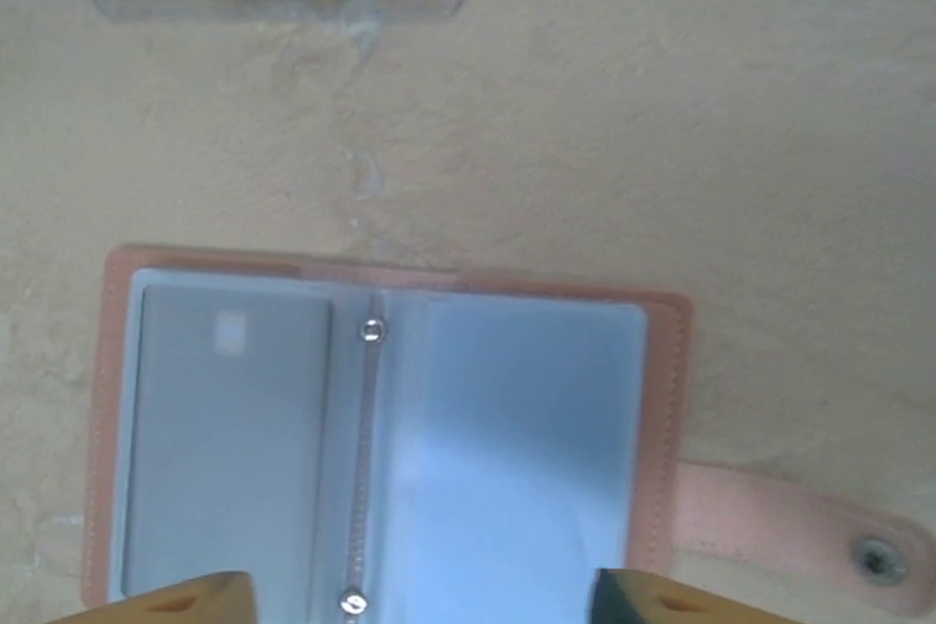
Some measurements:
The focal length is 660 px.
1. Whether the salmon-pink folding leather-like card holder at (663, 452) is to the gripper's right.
yep
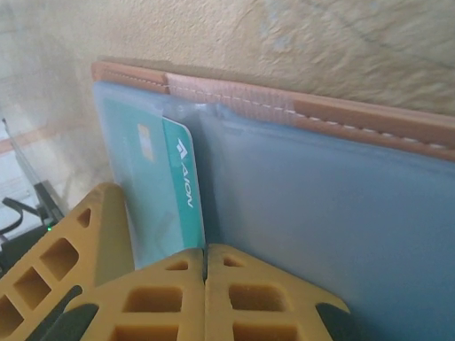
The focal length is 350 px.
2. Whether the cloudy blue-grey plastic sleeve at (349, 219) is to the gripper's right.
yep
